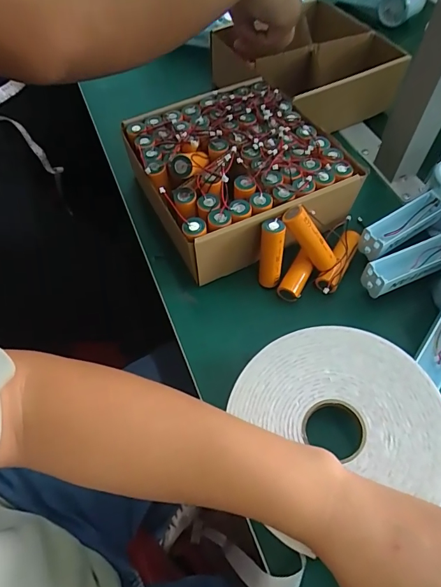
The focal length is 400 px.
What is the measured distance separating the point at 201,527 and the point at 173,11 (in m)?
0.869

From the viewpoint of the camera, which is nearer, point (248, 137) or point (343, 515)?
point (343, 515)

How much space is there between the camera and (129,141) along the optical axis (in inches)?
16.97

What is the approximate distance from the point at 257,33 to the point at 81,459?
486 millimetres

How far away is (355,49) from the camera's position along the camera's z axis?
0.522 meters

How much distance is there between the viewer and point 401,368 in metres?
0.310

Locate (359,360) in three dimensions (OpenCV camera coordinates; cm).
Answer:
(11.0, 5.3, 31.8)

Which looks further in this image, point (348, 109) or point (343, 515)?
point (348, 109)

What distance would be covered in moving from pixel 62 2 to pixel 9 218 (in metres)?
0.435

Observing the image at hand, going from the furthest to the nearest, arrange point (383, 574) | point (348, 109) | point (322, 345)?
point (348, 109)
point (322, 345)
point (383, 574)

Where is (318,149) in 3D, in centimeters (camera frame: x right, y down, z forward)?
(9.7, -14.3, 39.7)

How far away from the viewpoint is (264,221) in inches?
14.11

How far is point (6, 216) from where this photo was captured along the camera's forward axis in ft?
1.959

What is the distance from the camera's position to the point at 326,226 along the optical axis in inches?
16.30

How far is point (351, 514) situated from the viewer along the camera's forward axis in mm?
226

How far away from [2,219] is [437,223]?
57.4 centimetres

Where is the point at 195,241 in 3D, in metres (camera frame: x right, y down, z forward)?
(-0.021, -0.045, 0.349)

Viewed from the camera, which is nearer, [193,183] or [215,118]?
[193,183]

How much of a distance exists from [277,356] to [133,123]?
0.959 ft

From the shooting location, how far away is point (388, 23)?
2.180ft

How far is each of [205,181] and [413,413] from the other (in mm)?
264

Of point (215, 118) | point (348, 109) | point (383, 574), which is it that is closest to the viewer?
point (383, 574)

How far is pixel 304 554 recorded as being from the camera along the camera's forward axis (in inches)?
10.89
